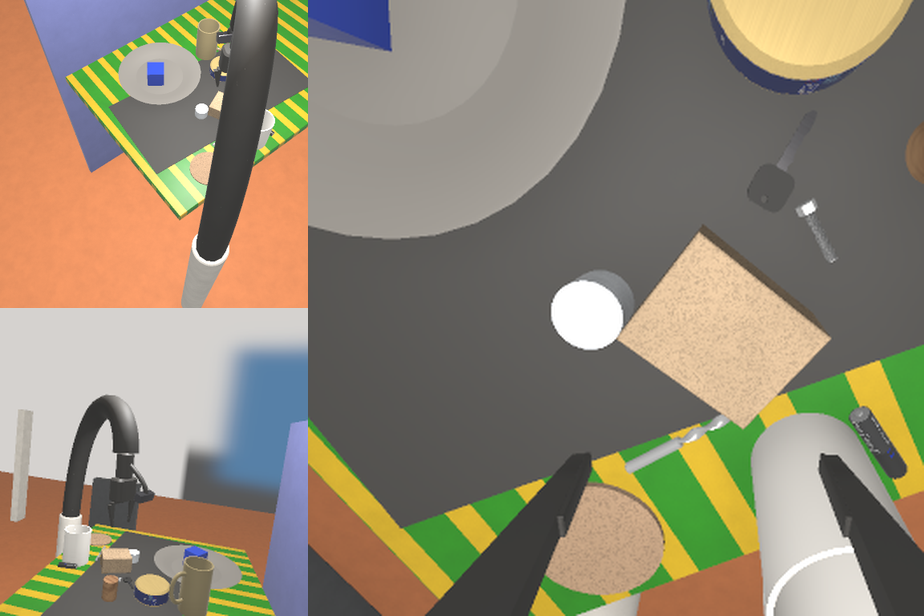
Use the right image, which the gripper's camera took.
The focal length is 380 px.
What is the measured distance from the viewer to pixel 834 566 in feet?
0.633

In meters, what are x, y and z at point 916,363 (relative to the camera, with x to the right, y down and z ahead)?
(0.181, 0.034, 0.190)

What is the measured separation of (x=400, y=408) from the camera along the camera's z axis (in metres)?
0.293

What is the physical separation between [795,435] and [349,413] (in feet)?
0.950

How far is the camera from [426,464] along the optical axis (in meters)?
0.304

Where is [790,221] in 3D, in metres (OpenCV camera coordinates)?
(0.095, -0.047, 0.188)

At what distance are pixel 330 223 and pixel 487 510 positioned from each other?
0.208 metres

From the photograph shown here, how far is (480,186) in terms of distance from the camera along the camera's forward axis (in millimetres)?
210

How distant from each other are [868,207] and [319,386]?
1.164 feet

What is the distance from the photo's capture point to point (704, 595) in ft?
4.438

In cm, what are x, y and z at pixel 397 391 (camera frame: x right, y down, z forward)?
(-13.0, 5.3, 28.9)

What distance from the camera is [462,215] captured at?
21.3 centimetres

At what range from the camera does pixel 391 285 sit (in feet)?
0.869

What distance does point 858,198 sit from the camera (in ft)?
0.571

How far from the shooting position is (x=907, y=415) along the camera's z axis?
0.660 feet
